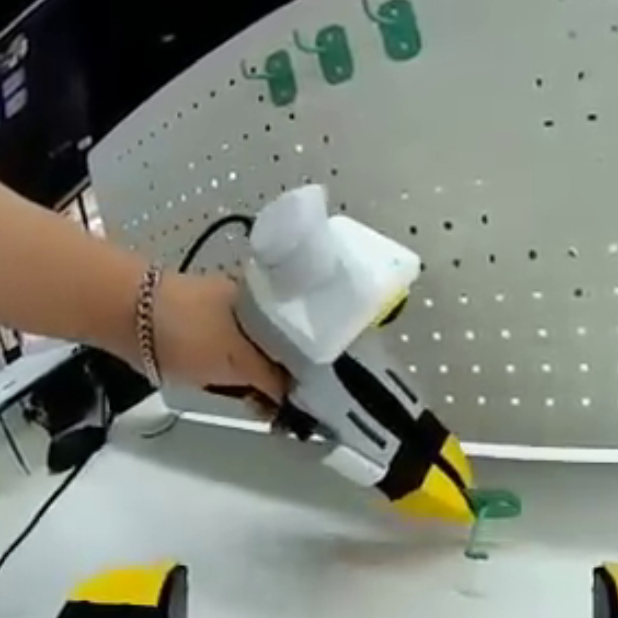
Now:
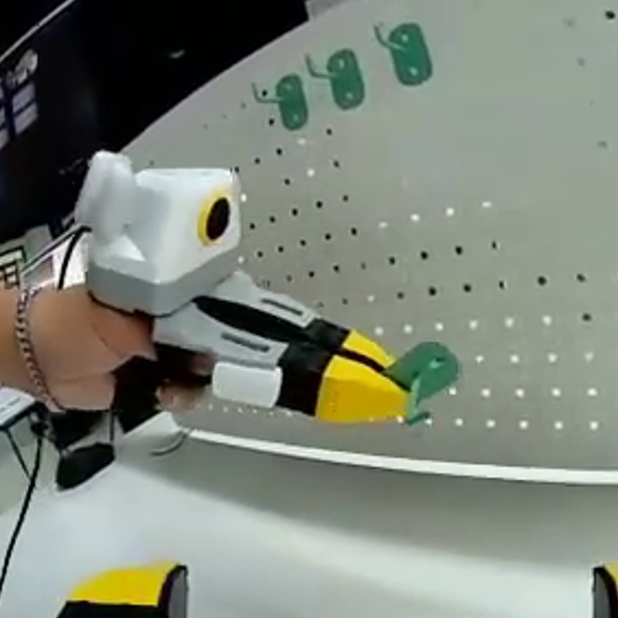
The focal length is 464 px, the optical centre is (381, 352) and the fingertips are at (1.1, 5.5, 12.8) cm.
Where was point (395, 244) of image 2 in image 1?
[384, 219]
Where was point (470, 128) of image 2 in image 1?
[459, 102]
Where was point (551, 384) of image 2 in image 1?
[542, 360]
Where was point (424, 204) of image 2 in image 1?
[413, 180]
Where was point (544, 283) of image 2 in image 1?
[535, 258]
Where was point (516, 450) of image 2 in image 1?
[507, 427]
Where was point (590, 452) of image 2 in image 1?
[582, 429]
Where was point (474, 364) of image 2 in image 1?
[464, 340]
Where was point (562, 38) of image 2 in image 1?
[553, 12]
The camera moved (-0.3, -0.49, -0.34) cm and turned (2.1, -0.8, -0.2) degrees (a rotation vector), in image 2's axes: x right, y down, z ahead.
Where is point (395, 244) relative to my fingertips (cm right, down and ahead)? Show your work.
Match in image 1: (384, 219)
Lens distortion: small
Corrected for the turn = (384, 219) rotated by (-2.1, 0.8, 0.2) degrees = (391, 237)
Disparity in y = 237 - 244 = -7 px, too small to triangulate
Depth: about 32.0 cm
Right of the camera: about 1.0 cm
Down from the camera: about -7.6 cm
From the fingertips = (right, down, depth) - fingertips = (1.0, -7.6, 32.0) - (1.1, 5.5, 12.8) = (-0.1, -13.1, 19.2) cm
Is that point where the fingertips would close? no
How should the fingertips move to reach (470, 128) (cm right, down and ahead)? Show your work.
Match in image 1: (459, 102)
Lens distortion: too large to triangulate
Depth: about 26.1 cm
Right of the camera: about 5.5 cm
Down from the camera: about -14.0 cm
From the fingertips = (right, down, depth) - fingertips = (5.5, -14.0, 26.1) - (1.1, 5.5, 12.8) = (4.4, -19.5, 13.3) cm
Is that point where the fingertips would close? no
